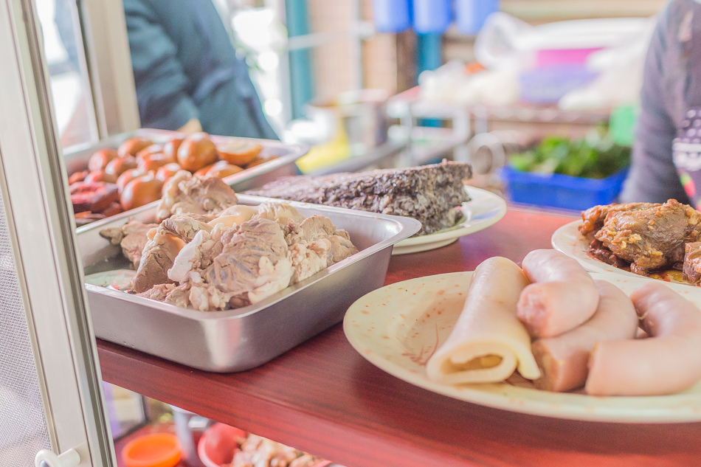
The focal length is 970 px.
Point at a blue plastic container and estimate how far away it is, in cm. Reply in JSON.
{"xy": [561, 189], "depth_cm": 220.0}
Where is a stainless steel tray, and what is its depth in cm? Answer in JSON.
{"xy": [246, 322], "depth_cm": 74.9}
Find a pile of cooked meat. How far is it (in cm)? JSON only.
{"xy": [224, 246], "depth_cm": 78.7}
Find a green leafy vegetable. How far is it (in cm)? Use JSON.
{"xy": [574, 156], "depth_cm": 221.7}
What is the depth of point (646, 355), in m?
0.675
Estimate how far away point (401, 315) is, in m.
0.805
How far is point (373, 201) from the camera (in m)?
0.987
